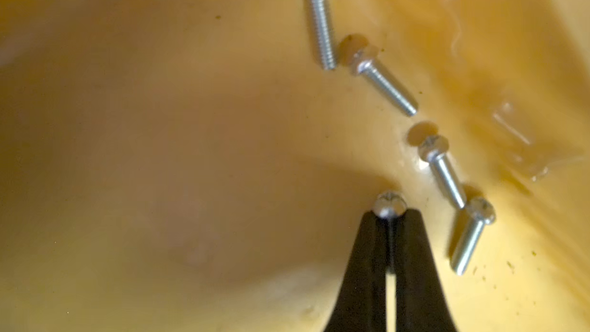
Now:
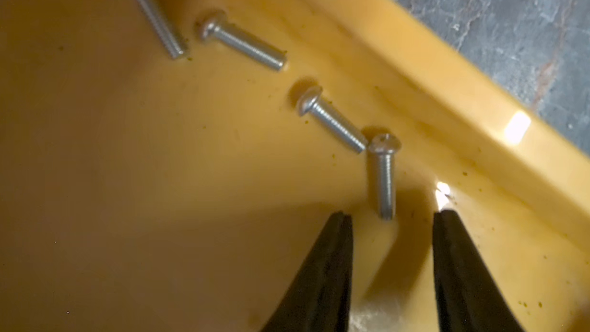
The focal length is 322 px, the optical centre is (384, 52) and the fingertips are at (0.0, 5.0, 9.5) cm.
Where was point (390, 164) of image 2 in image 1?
[479, 230]
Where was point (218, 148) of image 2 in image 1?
[331, 158]
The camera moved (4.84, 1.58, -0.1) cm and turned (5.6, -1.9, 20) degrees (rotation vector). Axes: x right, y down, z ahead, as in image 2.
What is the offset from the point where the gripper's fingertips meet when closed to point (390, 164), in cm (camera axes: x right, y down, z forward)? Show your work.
Match in image 1: (479, 230)
Lens distortion: small
With the camera's turn undone = (479, 230) rotated by (-5.6, 1.9, -20) degrees = (561, 226)
Disparity in x = 561 − 390 = 171 px
Pixels from centre = 561 − 384 = 177 px
Depth = (focal length × move right − pixels from centre × move ahead) ÷ disparity = (322 × 4.84 − 177 × (-0.1)) ÷ 171 = (1558.48 − (-17.7)) ÷ 171 = 1576.18 ÷ 171 = 9.2 cm
Right of the camera ≈ 0.2 cm
Down from the camera ≈ 3.0 cm
Offset = (right, down, depth) − fingertips = (0.2, 3.0, 9.2) − (0.0, 5.0, 9.5) = (0.2, -2.0, -0.3) cm
Would closing now pinch that exact spot? no
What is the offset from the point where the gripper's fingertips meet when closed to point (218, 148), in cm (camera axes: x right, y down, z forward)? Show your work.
Match in image 1: (331, 158)
Lens distortion: small
With the camera's turn undone = (331, 158) rotated by (-5.6, 1.9, -20) degrees = (386, 204)
Disparity in x = 386 − 218 = 168 px
Pixels from centre = 386 − 384 = 2 px
Depth = (focal length × move right − pixels from centre × move ahead) ÷ disparity = (322 × 4.84 − 2 × (-0.1)) ÷ 168 = (1558.48 − (-0.2)) ÷ 168 = 1558.68 ÷ 168 = 9.3 cm
Right of the camera ≈ -4.8 cm
Down from the camera ≈ 2.6 cm
Offset = (right, down, depth) − fingertips = (-4.8, 2.6, 9.3) − (0.0, 5.0, 9.5) = (-4.8, -2.4, -0.2) cm
Would closing now pinch that exact spot? no
